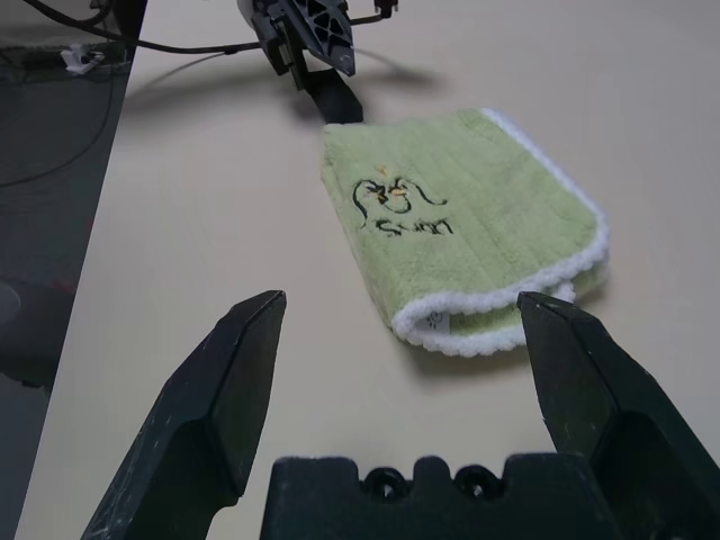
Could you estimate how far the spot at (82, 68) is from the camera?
Maybe 264.0 centimetres.
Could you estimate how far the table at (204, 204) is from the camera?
Maybe 27.8 centimetres.
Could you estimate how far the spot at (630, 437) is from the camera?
Maybe 7.6 centimetres.
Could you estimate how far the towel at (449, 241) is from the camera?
Maybe 22.0 centimetres.
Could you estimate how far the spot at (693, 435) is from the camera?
Maybe 7.0 centimetres.
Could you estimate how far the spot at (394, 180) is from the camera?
Maybe 24.9 centimetres.
